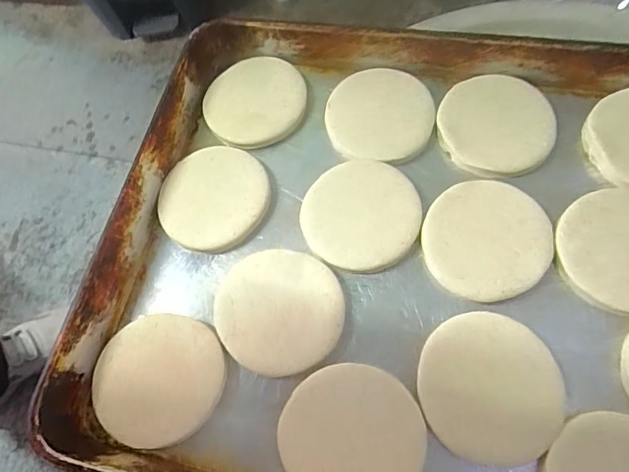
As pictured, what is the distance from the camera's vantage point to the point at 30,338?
86.0 centimetres

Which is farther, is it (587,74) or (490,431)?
(587,74)

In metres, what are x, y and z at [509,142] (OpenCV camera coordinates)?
(0.172, -0.082, 0.411)

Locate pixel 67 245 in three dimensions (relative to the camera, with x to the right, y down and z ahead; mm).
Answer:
(-532, 20, 1002)

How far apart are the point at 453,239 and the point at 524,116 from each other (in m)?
0.145

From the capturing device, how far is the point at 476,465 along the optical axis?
1.044 ft

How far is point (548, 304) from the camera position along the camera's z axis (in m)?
0.360

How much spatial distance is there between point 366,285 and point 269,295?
0.255 feet

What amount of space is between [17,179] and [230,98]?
3.129 ft

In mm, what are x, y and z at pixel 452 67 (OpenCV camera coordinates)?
(136, -167, 458)

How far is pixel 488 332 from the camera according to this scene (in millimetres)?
338

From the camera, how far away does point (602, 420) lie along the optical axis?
0.317 m

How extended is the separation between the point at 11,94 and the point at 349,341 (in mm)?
1352

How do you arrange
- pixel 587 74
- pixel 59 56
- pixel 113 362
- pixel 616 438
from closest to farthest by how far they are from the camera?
pixel 616 438 < pixel 113 362 < pixel 587 74 < pixel 59 56

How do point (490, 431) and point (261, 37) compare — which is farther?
point (261, 37)

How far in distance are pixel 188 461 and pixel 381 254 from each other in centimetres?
21.3

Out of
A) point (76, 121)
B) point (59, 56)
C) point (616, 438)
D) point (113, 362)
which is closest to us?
point (616, 438)

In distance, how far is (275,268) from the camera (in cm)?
37.2

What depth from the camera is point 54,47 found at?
1327mm

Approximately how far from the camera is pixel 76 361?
353 millimetres

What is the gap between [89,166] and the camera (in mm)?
1113

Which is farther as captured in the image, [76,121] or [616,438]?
[76,121]

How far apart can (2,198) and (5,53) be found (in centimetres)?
51.8
